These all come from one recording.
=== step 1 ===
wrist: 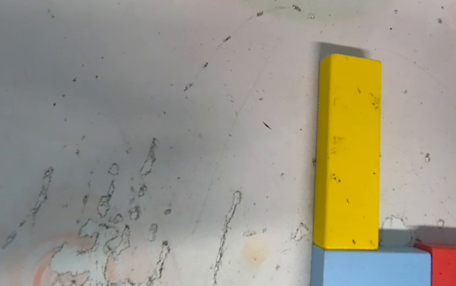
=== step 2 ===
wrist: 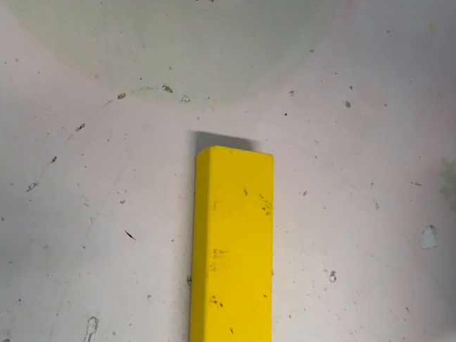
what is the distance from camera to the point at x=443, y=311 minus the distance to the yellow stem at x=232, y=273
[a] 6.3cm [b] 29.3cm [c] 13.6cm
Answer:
a
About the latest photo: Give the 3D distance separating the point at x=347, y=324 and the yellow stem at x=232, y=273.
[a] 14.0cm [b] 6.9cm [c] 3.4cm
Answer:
b
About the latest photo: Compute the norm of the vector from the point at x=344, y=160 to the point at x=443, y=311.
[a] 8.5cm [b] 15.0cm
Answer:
a
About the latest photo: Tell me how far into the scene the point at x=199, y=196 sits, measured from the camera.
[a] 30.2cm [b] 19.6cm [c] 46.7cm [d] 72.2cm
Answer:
b
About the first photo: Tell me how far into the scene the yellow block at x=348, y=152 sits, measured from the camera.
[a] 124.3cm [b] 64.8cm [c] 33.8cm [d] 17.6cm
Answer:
d
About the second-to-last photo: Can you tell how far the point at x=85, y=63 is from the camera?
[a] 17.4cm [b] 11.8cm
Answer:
a
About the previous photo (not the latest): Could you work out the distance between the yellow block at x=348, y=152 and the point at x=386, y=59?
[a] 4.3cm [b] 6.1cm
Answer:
b
